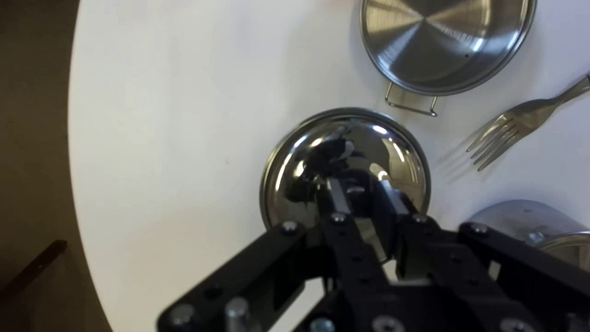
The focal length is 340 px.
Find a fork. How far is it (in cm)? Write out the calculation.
Location: (526, 117)
Endpoints: (520, 103), (538, 127)
Size in pixels = sqrt((538 - 520)**2 + (127 - 103)**2) = 30 px
Actual size ~ 2.2 cm
Distance from the camera = focal length * actual size / size in pixels = 340 * 2.2 / 30 = 24.9 cm
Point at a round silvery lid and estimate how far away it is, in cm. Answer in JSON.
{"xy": [359, 131], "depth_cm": 18.6}
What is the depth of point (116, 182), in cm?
27.8
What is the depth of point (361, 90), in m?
0.25
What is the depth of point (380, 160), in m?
0.19
